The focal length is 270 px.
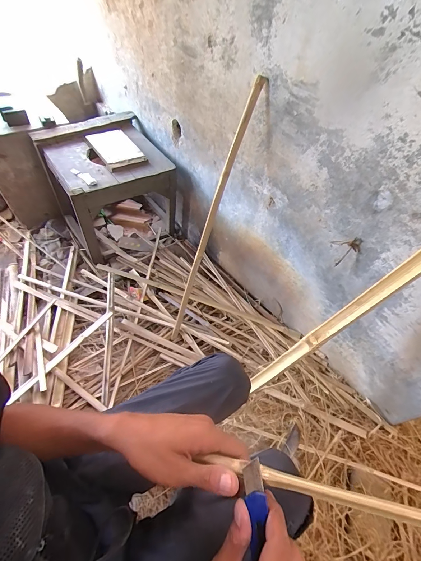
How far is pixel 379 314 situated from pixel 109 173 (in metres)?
0.990

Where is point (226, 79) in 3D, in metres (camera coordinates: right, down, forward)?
(0.046, -0.562, 0.752)

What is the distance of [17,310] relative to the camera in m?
1.007

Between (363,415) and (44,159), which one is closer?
(363,415)

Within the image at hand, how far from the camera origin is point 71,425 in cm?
33.5

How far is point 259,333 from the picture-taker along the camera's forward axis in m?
1.051

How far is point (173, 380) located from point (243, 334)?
54.4 centimetres

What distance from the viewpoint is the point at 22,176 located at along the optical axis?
1.090m

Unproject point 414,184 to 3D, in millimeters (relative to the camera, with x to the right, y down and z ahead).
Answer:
(402, -189, 531)

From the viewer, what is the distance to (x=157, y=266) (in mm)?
1214

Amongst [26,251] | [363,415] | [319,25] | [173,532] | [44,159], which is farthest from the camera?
[26,251]

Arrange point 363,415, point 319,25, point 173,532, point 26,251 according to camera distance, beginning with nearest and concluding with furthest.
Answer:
point 173,532 < point 319,25 < point 363,415 < point 26,251

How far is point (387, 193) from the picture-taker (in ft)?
1.888

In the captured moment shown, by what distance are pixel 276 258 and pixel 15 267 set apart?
3.399 feet

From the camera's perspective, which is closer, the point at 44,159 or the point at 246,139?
the point at 246,139

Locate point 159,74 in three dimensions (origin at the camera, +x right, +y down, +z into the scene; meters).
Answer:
(-0.179, -0.720, 0.942)

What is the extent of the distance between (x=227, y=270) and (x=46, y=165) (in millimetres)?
836

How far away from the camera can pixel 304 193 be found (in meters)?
0.736

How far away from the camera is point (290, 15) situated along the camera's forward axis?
55.6 centimetres

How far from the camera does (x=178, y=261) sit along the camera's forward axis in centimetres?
122.4

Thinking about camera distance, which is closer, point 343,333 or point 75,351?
point 343,333

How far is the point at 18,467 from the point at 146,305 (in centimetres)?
78.1

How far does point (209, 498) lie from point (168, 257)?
0.929 m
